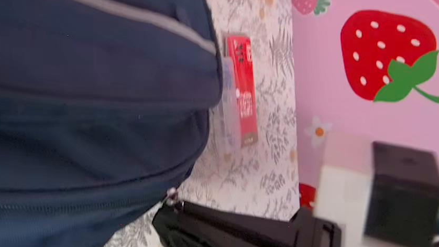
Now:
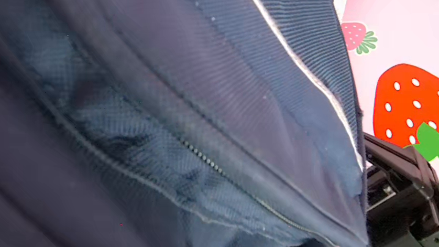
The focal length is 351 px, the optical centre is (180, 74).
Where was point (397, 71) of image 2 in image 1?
[356, 20]
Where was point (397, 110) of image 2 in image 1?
[365, 56]
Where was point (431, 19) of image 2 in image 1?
out of view
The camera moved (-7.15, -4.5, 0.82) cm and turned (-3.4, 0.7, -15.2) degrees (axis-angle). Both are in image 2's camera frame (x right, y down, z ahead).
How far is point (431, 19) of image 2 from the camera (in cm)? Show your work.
Same point in image 1: out of view, so can't triangulate
Depth ≈ 72.5 cm
